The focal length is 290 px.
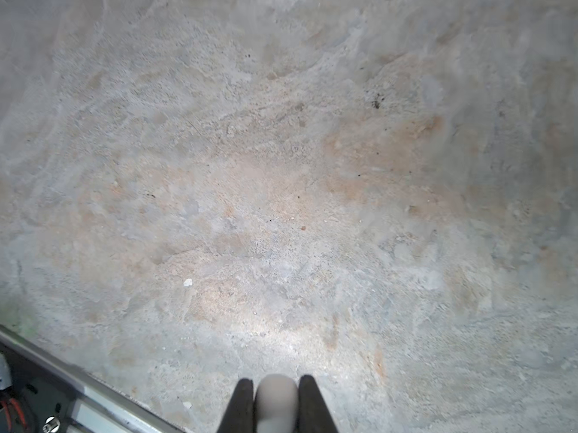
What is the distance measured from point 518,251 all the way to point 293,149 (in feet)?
0.611

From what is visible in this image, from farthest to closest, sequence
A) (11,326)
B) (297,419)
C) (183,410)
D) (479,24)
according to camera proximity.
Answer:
1. (11,326)
2. (183,410)
3. (479,24)
4. (297,419)

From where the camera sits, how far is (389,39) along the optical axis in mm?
235

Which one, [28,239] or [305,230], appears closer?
[305,230]

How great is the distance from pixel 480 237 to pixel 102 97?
35.3 cm

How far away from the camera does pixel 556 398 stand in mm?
225

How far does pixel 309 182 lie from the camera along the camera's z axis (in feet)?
0.809

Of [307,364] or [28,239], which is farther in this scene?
[28,239]

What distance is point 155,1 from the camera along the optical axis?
0.859 ft

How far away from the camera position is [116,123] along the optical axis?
0.271m

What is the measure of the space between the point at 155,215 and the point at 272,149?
12.6 cm

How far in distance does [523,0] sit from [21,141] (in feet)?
1.503

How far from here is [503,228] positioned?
0.747 ft

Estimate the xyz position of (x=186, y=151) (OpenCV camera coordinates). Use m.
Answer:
(-0.095, -0.055, 0.261)

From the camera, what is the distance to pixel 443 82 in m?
0.231

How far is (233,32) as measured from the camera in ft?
0.829

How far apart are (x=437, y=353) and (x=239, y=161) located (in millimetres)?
221

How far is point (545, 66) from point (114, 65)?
1.167 feet

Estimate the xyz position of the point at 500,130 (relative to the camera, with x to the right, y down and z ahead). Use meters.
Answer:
(0.156, -0.059, 0.226)

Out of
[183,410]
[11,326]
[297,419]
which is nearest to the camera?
[297,419]

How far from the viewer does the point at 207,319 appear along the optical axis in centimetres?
26.3

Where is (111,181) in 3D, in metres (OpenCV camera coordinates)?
(-0.175, -0.032, 0.274)
